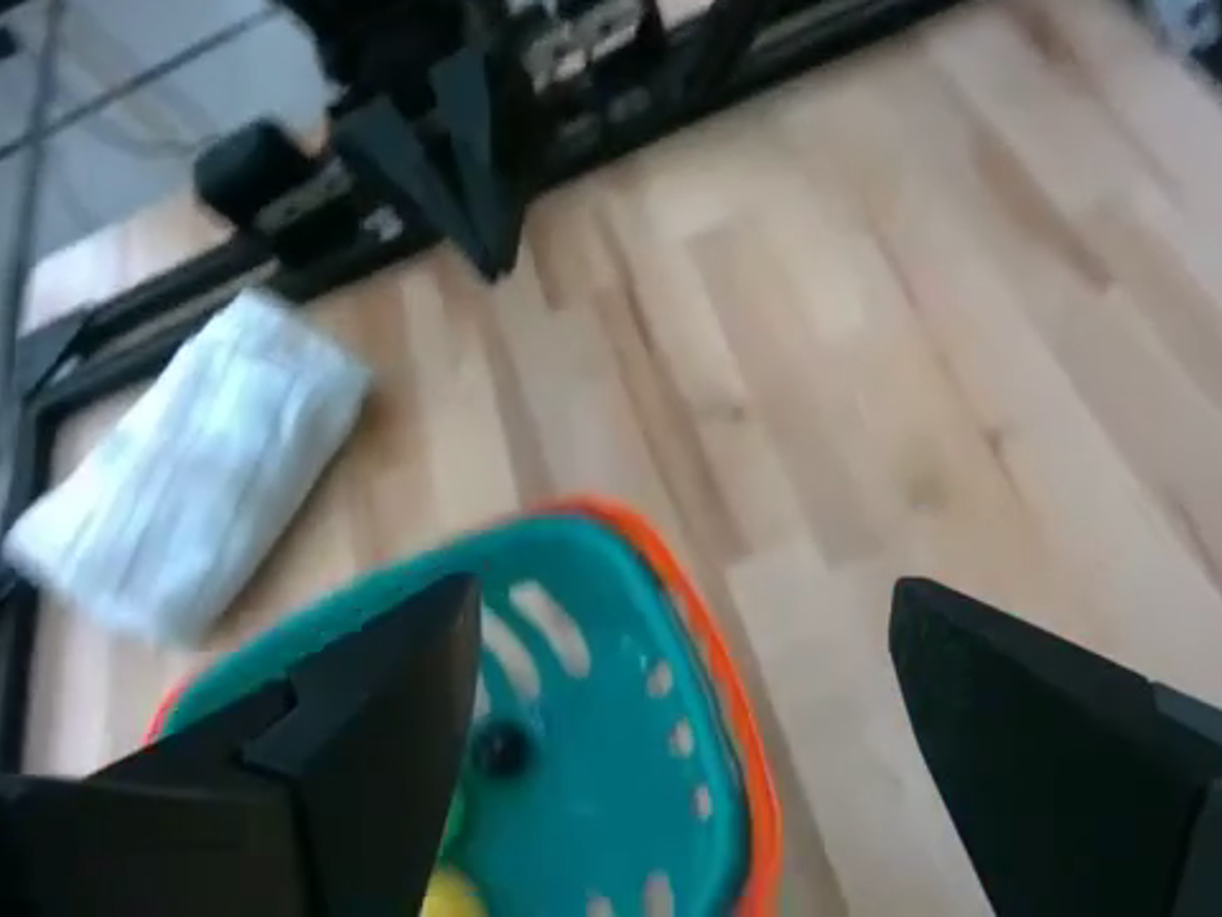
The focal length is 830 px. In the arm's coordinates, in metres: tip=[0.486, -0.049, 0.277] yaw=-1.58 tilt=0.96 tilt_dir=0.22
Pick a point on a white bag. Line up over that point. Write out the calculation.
White bag: at (199, 485)
Spot straight below the gripper: (855, 862)
Offset right in the image ~ -0.310 m
Offset up in the image ~ 0.189 m
Image right, in the arm's axes = (cos(yaw), sin(yaw)) = (cos(-1.58), sin(-1.58)) = (-0.009, -1.000)
Image up, in the arm's axes = (-sin(yaw), cos(yaw)) = (1.000, -0.009)
Move = offset right * image right + offset up * image up = -0.310 * (-0.009, -1.000) + 0.189 * (1.000, -0.009) = (0.192, 0.308) m
New position = tip + move = (0.486, -0.049) + (0.192, 0.308) = (0.678, 0.259) m
Length of the move = sqrt(0.192**2 + 0.308**2) = 0.363 m
Lined up before moving (within 0.02 m)? 0.363 >= 0.02, so no
